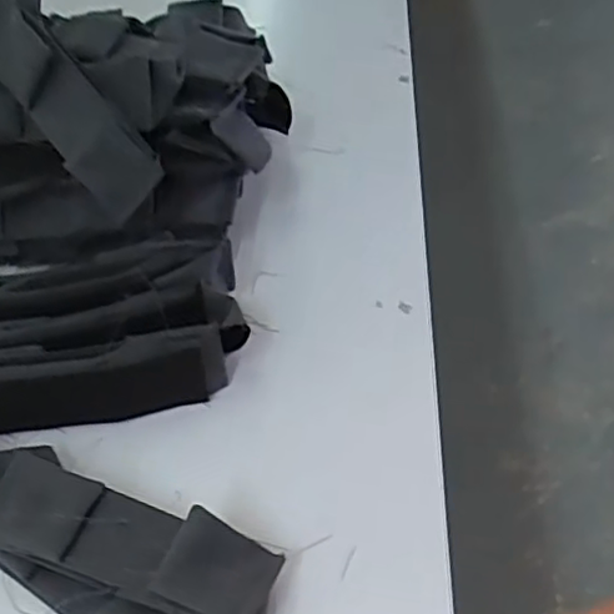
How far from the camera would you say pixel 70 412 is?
17.31 inches

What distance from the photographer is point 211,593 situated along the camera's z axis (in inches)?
13.30

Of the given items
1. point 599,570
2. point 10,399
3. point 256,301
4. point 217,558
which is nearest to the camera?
point 217,558

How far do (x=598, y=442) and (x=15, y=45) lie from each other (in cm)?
117.3

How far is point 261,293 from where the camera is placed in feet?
1.702

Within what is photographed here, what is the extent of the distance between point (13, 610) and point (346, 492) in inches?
6.87

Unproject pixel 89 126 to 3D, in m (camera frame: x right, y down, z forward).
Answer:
(-0.136, -0.112, 0.500)

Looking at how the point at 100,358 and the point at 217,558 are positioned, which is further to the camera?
the point at 100,358

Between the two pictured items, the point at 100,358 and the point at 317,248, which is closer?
the point at 100,358

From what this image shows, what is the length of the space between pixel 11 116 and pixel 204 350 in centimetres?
23.0

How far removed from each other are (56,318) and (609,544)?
1042mm

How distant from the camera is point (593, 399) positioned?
1380 millimetres

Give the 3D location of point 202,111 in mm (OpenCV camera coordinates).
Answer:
(-67, -124, 513)

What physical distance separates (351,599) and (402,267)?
240 millimetres

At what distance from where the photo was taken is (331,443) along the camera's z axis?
0.433 meters

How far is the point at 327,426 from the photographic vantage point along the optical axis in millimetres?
443

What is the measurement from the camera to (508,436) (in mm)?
1377

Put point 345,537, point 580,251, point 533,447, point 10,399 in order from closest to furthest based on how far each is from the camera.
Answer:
point 345,537 → point 10,399 → point 533,447 → point 580,251

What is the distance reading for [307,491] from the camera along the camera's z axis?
406 millimetres

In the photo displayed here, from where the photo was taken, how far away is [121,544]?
359 millimetres

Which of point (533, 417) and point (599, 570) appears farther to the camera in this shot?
point (533, 417)

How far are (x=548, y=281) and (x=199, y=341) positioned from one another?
4.024 ft

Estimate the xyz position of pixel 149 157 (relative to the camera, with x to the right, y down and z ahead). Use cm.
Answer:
(-9.7, -9.1, 49.2)
